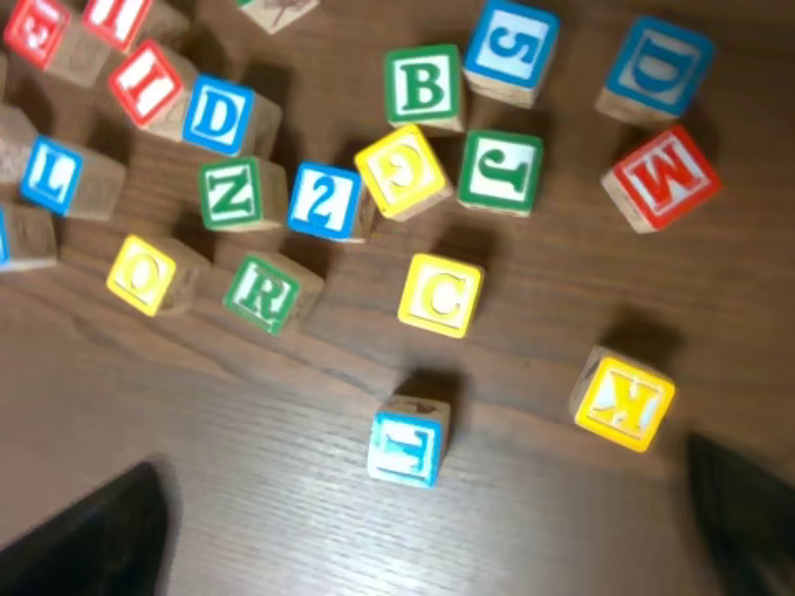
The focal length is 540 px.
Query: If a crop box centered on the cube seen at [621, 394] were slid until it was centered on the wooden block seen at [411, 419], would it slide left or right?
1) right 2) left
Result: 2)
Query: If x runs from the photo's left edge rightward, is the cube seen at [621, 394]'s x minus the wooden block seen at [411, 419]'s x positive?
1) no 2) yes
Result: 2)
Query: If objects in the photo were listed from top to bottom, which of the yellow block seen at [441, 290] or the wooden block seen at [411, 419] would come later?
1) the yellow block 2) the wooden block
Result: 2)
